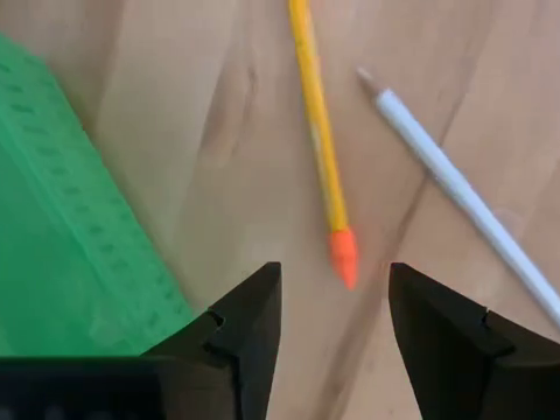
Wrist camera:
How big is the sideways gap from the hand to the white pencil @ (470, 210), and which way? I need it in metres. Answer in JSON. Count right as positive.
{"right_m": 0.057}
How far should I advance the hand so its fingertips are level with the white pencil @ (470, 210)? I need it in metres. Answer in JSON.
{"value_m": 0.048}
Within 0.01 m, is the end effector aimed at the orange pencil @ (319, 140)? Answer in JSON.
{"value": false}
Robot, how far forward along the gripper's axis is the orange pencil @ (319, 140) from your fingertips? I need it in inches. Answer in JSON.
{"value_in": 2.0}
